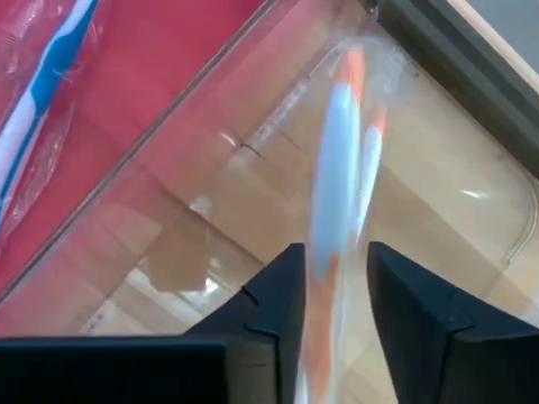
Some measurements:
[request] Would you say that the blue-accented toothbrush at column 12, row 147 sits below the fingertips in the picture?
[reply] no
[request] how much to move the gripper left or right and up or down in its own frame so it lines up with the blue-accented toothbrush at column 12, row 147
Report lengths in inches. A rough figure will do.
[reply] 5 left, 1 up
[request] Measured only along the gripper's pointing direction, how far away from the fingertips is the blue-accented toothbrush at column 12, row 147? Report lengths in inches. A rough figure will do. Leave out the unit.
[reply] 2
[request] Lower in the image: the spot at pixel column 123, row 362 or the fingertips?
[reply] the spot at pixel column 123, row 362
